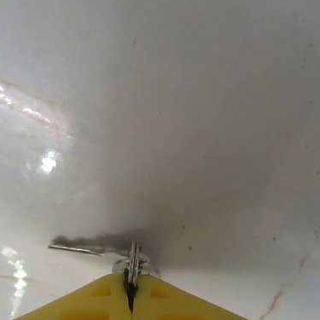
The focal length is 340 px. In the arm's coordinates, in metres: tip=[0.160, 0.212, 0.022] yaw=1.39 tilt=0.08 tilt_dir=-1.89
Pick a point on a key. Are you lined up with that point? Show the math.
Key: at (133, 265)
Where the gripper would land: (135, 274)
Error right in the image ≈ 0.000 m
Error up in the image ≈ 0.008 m
Image right, in the arm's axes = (cos(yaw), sin(yaw)) = (cos(1.39), sin(1.39)) = (0.180, 0.984)
Image up, in the arm's axes = (-sin(yaw), cos(yaw)) = (-0.984, 0.180)
Move = error right * image right + error up * image up = 0.000 * (0.180, 0.984) + 0.008 * (-0.984, 0.180) = (-0.008, 0.001) m
New position = tip + move = (0.160, 0.212) + (-0.008, 0.001) = (0.152, 0.213) m
Distance to move = sqrt((-0.008)^2 + 0.001^2) = 0.008 m
Lined up (within 0.02 m)? 0.008 < 0.02, so yes
